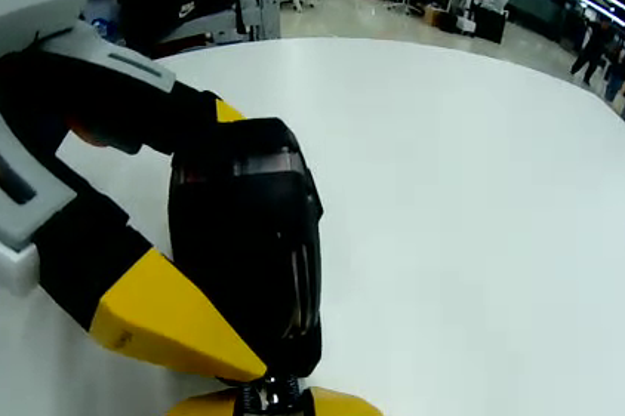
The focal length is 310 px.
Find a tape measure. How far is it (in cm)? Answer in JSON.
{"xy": [243, 249], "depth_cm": 8.3}
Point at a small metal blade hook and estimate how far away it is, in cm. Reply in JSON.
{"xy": [271, 393], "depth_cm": 11.2}
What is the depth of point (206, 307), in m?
0.08
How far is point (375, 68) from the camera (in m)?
0.32
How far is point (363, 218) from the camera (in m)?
0.18
